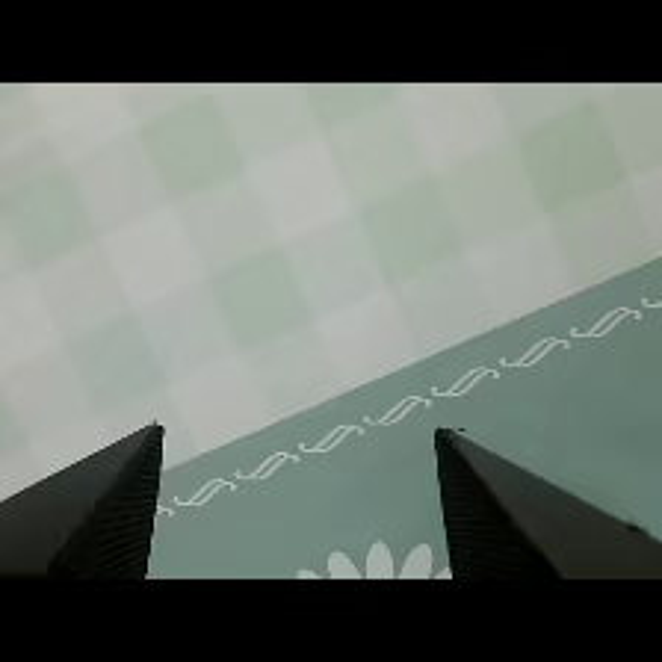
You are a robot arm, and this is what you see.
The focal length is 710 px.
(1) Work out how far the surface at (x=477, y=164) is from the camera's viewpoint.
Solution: Approximately 327 mm.
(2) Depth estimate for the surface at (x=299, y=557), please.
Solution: 356 mm.
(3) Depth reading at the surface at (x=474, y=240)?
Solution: Estimated at 332 mm.
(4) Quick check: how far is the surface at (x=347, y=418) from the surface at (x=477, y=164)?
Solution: That's roughly 134 mm.
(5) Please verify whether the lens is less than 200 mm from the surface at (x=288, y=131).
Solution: No.
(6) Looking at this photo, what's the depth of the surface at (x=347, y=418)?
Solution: About 346 mm.
